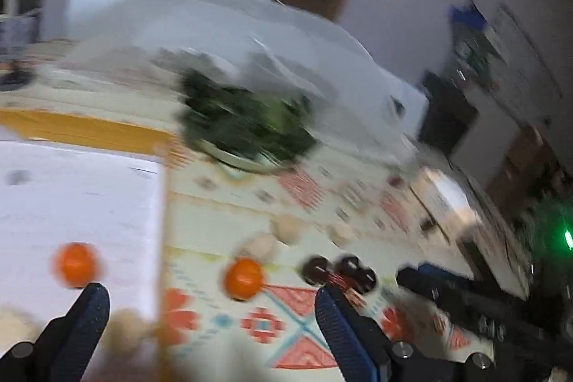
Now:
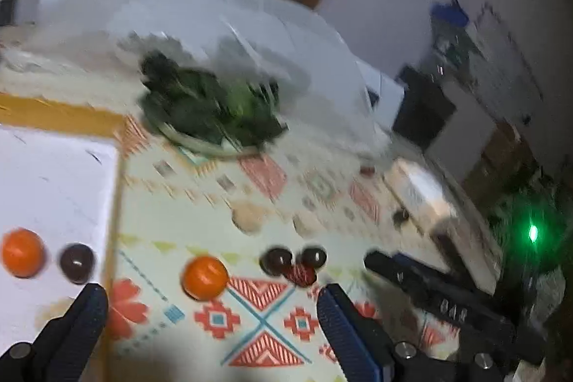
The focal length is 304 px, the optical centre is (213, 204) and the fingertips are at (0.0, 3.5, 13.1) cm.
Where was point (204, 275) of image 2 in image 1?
[246, 282]
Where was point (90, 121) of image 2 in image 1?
[132, 138]
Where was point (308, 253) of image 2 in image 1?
[344, 262]
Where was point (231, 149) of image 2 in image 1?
[268, 163]
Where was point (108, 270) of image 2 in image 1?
[160, 281]
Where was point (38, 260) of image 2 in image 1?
[93, 272]
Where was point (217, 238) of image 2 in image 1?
[259, 248]
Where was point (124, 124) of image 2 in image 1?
[165, 140]
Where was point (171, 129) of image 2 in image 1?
[211, 145]
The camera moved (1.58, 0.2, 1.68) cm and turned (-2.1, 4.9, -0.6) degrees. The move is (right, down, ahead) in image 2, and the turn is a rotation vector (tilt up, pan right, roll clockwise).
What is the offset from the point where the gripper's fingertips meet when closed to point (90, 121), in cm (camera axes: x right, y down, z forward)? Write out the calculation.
Same point in image 1: (132, 138)
Lens distortion: too large to triangulate
Estimated depth ≈ 28.9 cm
Right of the camera ≈ -12.7 cm
Down from the camera ≈ -8.6 cm
Offset = (right, down, depth) - fingertips = (-12.7, -8.6, 28.9) - (0.0, 3.5, 13.1) = (-12.7, -12.1, 15.8) cm
Between the fingers? no
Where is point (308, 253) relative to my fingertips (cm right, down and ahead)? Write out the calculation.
Same point in image 1: (344, 262)
Lens distortion: too large to triangulate
Estimated depth ≈ 27.9 cm
Right of the camera ≈ 9.2 cm
Down from the camera ≈ 4.7 cm
Offset = (right, down, depth) - fingertips = (9.2, 4.7, 27.9) - (0.0, 3.5, 13.1) = (9.2, 1.2, 14.8) cm
Between the fingers? no
